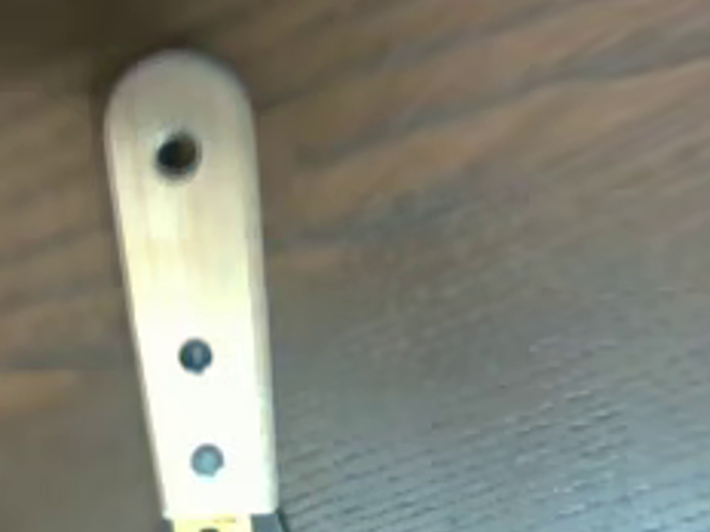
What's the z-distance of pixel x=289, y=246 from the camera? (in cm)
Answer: I'd estimate 23.4cm.
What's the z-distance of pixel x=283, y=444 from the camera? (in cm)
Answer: I'd estimate 23.7cm.
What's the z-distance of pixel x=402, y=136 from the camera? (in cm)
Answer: I'd estimate 23.4cm.
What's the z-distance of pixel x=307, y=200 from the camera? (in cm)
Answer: I'd estimate 23.4cm.
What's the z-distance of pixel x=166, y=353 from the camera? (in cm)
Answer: I'd estimate 21.8cm.
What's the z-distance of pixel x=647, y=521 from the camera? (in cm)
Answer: I'd estimate 23.9cm.
